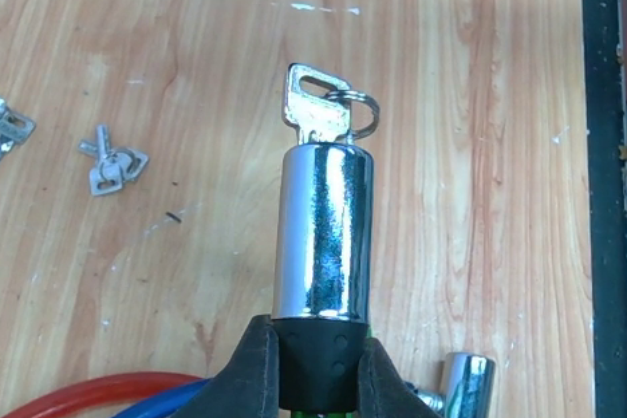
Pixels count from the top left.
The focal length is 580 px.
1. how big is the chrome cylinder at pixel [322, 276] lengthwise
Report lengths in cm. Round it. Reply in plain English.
Probably 4 centimeters.
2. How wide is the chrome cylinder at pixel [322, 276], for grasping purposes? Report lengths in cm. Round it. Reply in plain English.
About 2 centimeters.
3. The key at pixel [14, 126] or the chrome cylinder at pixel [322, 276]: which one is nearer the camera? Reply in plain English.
The chrome cylinder, by the look of it.
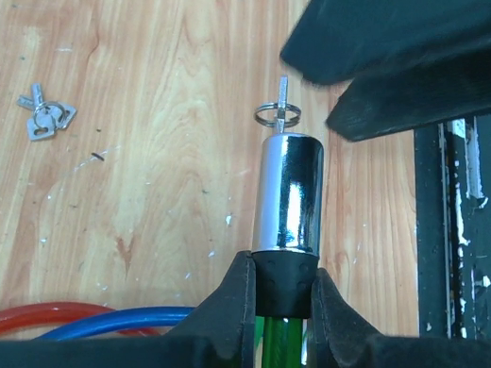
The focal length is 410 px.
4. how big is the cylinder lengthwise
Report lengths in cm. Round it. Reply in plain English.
Probably 4 centimeters.
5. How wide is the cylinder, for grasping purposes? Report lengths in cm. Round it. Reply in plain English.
About 2 centimeters.
